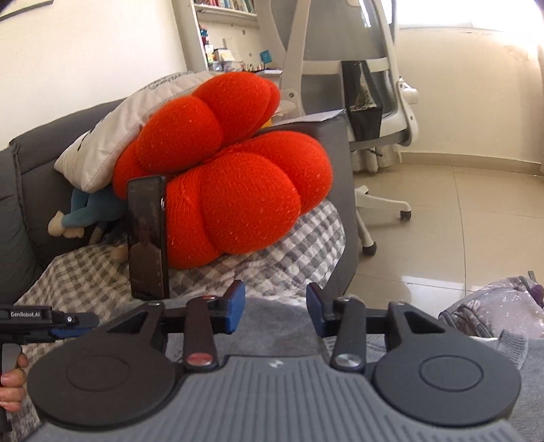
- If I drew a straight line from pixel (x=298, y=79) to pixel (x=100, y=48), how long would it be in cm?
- roughly 84.9 cm
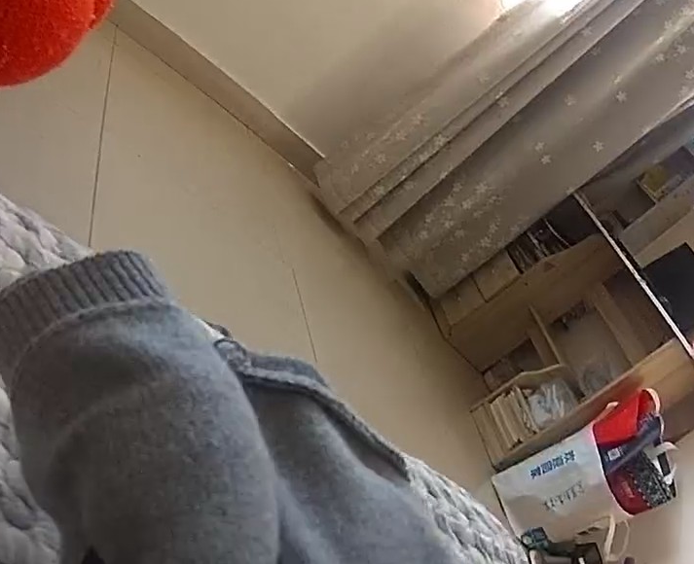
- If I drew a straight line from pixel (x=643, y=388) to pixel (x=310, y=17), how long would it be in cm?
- roughly 147.9 cm
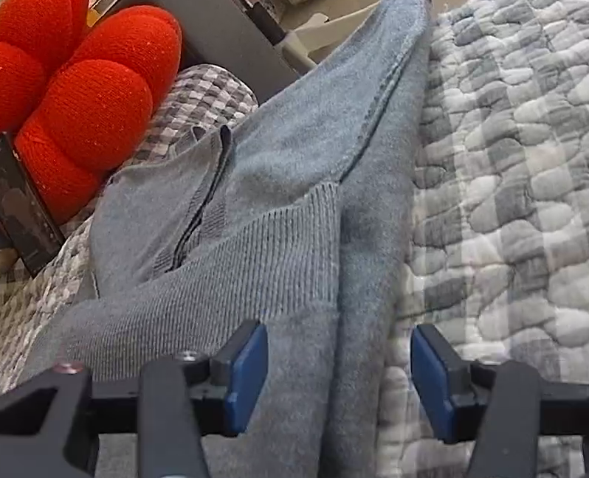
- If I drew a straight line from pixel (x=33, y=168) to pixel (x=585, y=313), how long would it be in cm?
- roughly 55.5 cm
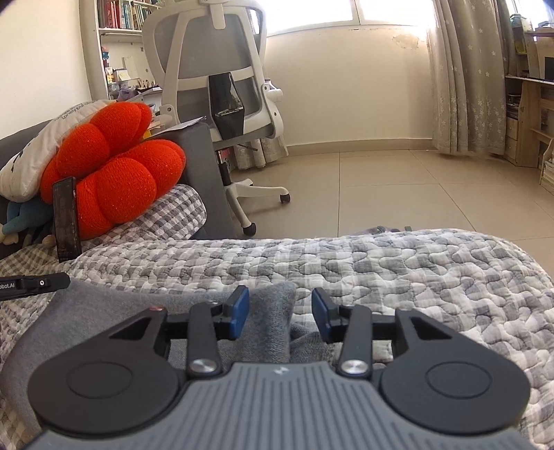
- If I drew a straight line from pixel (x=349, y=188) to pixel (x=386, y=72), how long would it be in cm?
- roughly 111.1 cm
